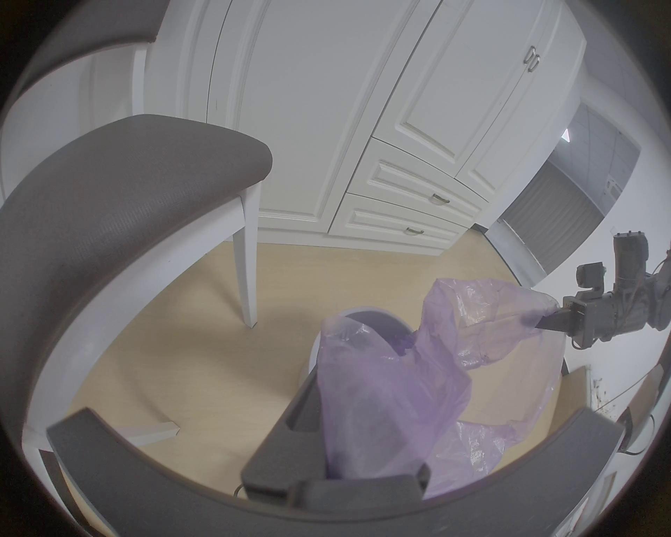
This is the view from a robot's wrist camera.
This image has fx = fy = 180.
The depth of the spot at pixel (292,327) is 49.6 cm.
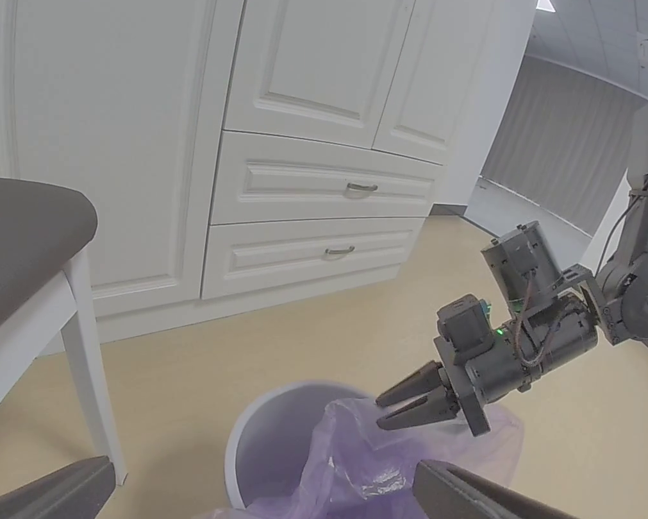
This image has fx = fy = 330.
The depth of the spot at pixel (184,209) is 56.9 cm.
